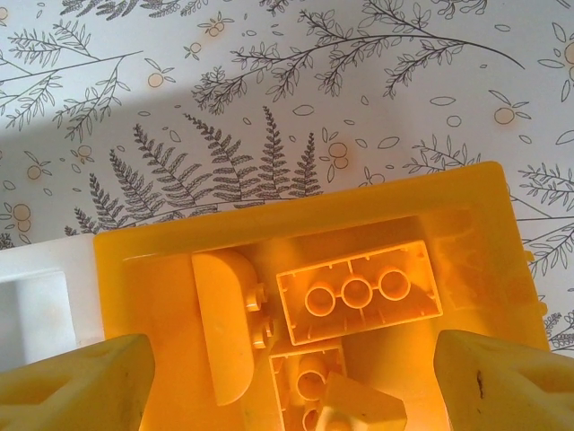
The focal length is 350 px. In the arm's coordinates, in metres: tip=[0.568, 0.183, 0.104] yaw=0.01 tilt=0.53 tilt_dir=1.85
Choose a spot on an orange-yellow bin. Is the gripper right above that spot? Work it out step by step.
Orange-yellow bin: pixel (484, 189)
Spot straight below the gripper: (312, 308)
Offset right in the image ≈ 0.051 m
Offset up in the image ≈ 0.041 m
Image right, in the arm's axes = (cos(yaw), sin(yaw)) = (cos(0.01), sin(0.01)) = (1.000, 0.010)
Image up, in the arm's axes = (-sin(yaw), cos(yaw)) = (-0.010, 1.000)
Move = offset right * image right + offset up * image up = 0.051 * (1.000, 0.010) + 0.041 * (-0.010, 1.000) = (0.051, 0.042) m
Target = tip + move = (0.568, 0.183) + (0.051, 0.042) = (0.619, 0.225) m
Distance to move = sqrt(0.051^2 + 0.042^2) = 0.066 m
Lined up (within 0.02 m)? 0.066 >= 0.02, so no
